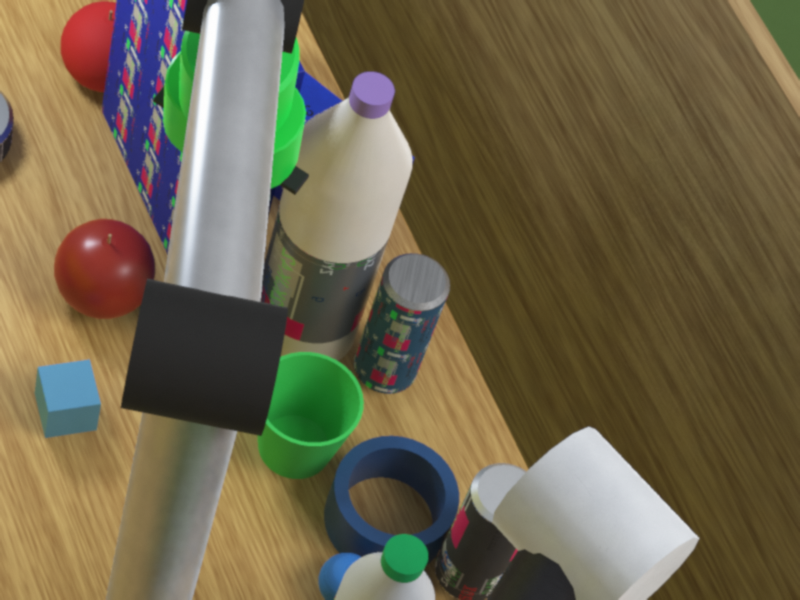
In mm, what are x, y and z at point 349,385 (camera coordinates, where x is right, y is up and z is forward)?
(-39, -66, 1686)

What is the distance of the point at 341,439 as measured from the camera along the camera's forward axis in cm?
164.9

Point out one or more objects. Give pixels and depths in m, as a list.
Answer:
- can (477,538): 1.597 m

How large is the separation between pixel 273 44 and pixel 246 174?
0.444ft

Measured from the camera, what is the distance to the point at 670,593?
2227mm

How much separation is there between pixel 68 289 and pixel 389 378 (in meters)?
0.265

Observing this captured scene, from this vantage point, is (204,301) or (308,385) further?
(308,385)

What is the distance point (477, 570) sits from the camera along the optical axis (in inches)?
64.23

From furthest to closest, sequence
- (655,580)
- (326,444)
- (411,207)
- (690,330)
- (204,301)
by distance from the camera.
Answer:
(411,207), (690,330), (326,444), (655,580), (204,301)

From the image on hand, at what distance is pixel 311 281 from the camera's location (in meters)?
1.665

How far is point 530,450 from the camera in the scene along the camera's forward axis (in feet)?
8.071

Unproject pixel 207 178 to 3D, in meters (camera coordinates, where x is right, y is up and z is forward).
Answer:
(-0.092, 0.058, 1.037)

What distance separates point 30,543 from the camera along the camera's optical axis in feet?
5.361

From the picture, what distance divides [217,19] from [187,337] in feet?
0.932

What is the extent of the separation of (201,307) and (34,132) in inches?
37.05

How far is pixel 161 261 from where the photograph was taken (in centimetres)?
179.7

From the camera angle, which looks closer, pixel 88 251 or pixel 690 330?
pixel 88 251

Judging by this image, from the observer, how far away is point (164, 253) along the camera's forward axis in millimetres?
1802
